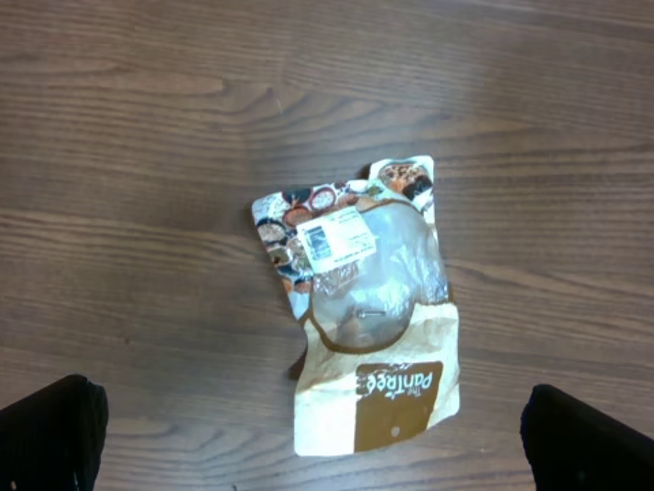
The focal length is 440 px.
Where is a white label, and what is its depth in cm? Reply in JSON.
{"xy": [334, 236], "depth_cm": 31.7}
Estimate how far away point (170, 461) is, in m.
0.372
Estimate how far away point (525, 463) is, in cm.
38.6
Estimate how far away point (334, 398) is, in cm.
32.1
